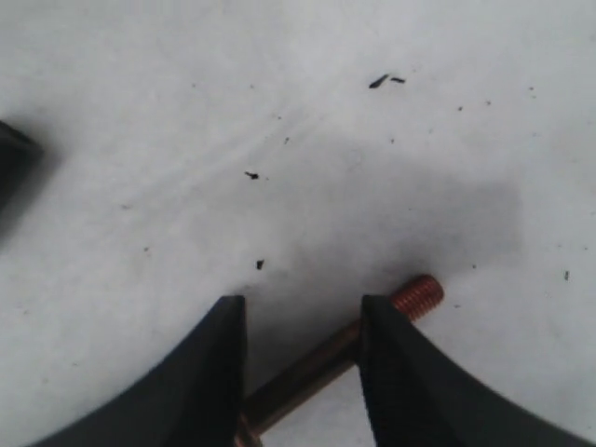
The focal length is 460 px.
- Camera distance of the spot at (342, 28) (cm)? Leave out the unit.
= 11.4
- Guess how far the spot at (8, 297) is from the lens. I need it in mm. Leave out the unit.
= 107
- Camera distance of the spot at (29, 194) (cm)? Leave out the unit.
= 10.6
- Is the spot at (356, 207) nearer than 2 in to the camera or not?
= nope
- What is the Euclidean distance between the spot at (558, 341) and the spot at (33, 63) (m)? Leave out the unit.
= 0.153
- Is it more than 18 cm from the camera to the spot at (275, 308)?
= nope
